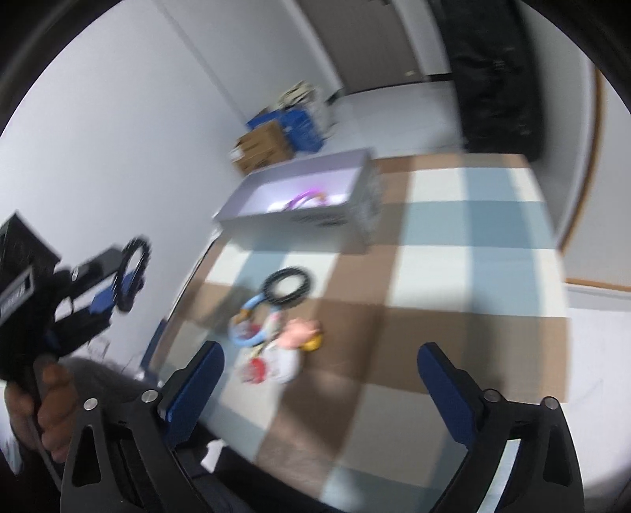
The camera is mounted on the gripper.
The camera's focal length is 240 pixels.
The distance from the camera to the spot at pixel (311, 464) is 13.3 centimetres.
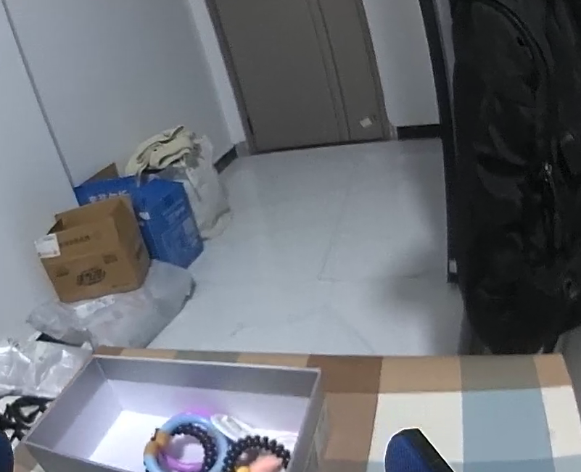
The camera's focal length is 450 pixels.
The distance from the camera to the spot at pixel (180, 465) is 26.4 centimetres.
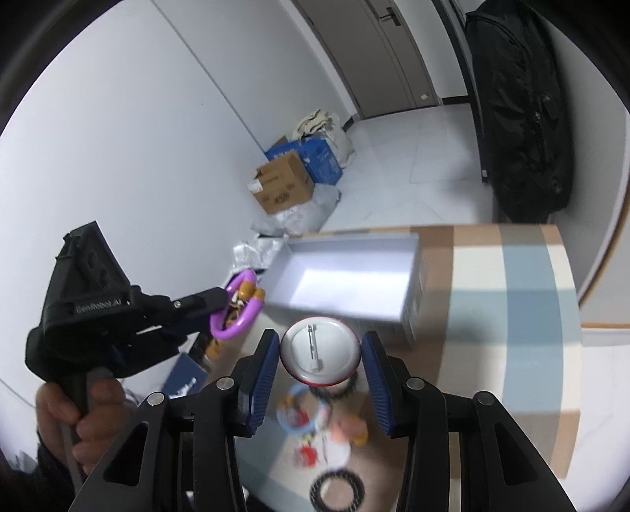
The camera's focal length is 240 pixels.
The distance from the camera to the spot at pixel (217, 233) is 107.8 centimetres.
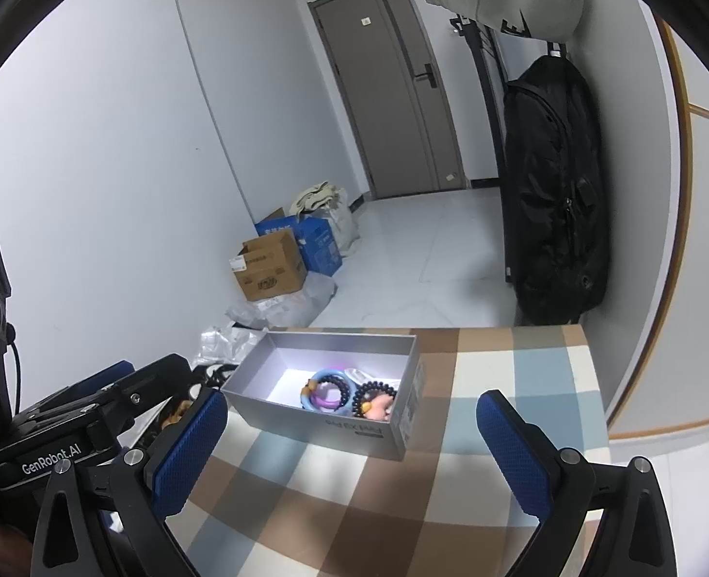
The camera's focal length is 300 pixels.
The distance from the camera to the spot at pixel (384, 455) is 22.4 centimetres.
